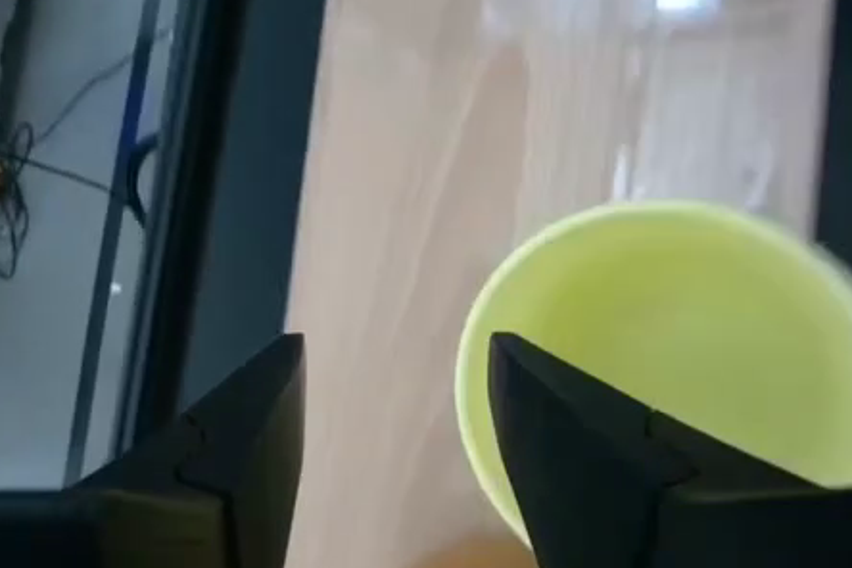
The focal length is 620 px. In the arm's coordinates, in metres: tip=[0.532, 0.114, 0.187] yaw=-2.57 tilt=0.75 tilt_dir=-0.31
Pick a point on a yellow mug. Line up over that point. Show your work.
Yellow mug: pixel (703, 348)
Spot straight below the gripper: (569, 376)
Offset right in the picture ~ 0.045 m
Offset up in the picture ~ 0.009 m
Picture right, in the arm's axes = (cos(yaw), sin(yaw)) = (cos(-2.57), sin(-2.57)) = (-0.841, -0.541)
Picture up, in the arm's axes = (-sin(yaw), cos(yaw)) = (0.541, -0.841)
Move = offset right * picture right + offset up * picture up = 0.045 * (-0.841, -0.541) + 0.009 * (0.541, -0.841) = (-0.033, -0.032) m
Target = tip + move = (0.532, 0.114) + (-0.033, -0.032) = (0.499, 0.082) m
Length of the move = sqrt((-0.033)**2 + (-0.032)**2) = 0.046 m
Lined up to begin with (within 0.02 m)? 0.046 >= 0.02, so no
